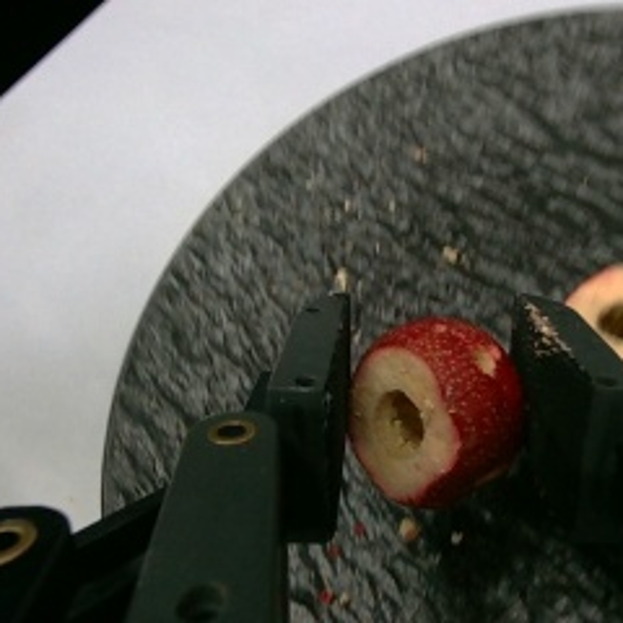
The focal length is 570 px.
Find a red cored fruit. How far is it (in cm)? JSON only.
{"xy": [437, 416], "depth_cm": 8.5}
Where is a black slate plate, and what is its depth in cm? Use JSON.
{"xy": [515, 151], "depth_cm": 16.2}
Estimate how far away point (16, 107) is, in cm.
37.9
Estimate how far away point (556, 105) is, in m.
0.16
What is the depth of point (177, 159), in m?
0.26
